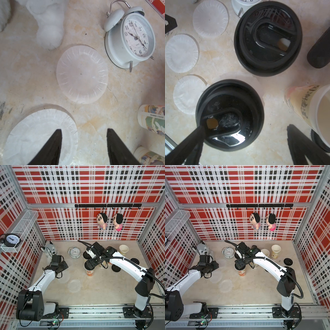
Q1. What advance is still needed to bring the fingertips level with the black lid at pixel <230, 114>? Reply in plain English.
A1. Approx. 2.0cm.

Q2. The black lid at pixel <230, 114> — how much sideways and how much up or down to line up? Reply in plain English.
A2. 1.8cm to the left and 0.5cm up should do it.

